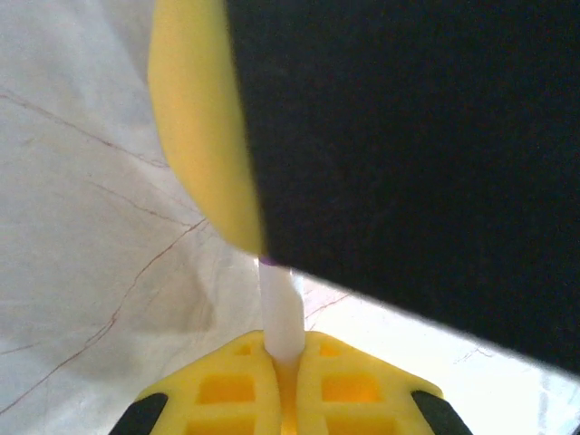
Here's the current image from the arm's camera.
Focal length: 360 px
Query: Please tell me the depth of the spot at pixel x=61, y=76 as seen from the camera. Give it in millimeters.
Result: Close to 63 mm.
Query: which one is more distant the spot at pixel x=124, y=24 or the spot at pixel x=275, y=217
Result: I'd go with the spot at pixel x=124, y=24.
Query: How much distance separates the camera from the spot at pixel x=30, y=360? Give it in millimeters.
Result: Roughly 73 mm.
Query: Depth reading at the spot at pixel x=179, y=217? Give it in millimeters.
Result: It's roughly 80 mm from the lens.
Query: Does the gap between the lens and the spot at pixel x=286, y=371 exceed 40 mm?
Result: yes
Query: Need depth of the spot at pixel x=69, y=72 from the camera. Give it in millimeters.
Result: 64 mm, roughly.
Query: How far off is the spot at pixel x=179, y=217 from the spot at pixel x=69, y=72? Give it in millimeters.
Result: It comes to 35 mm.
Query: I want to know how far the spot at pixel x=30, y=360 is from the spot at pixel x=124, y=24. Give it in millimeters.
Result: approx 70 mm
